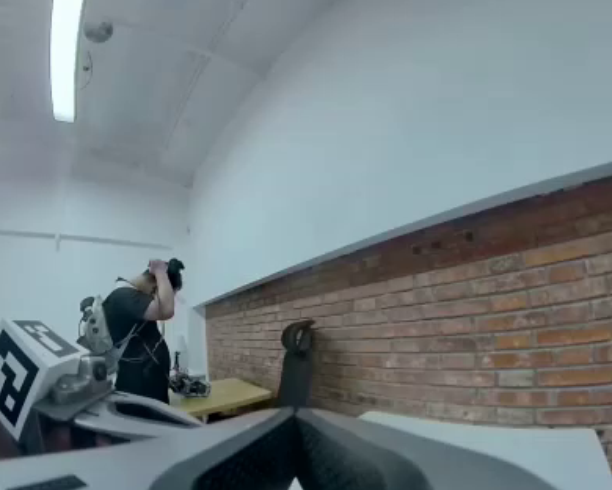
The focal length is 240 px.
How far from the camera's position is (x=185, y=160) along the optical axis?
2.473 meters

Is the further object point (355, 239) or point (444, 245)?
point (355, 239)

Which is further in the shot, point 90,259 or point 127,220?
point 127,220

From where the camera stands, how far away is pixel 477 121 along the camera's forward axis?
1.955 feet

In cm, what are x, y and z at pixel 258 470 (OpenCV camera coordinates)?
(-1.9, 8.3, 6.4)

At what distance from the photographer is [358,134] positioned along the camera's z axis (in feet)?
3.070

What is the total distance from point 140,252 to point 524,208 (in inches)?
105.03

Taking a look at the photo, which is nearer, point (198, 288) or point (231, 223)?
point (231, 223)

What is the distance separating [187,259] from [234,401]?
171.2 centimetres

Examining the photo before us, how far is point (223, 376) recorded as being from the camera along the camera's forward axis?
1725 mm

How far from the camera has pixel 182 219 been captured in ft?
8.025

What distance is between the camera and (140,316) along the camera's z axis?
89.6 centimetres

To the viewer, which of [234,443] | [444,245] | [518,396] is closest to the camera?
[234,443]

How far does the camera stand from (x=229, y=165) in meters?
1.897

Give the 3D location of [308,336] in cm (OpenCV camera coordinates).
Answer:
(0.9, 37.6, 92.9)

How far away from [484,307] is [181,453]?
79.7cm

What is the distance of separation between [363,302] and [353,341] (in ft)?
0.556

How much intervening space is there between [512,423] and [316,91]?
1602mm

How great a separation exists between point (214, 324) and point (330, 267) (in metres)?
1.437

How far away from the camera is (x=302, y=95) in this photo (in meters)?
1.298

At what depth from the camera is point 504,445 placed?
35.7 centimetres

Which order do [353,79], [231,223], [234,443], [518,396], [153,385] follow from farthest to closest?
[231,223] > [353,79] > [153,385] > [518,396] > [234,443]

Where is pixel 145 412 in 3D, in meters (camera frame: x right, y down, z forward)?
(-0.156, 0.150, 0.164)
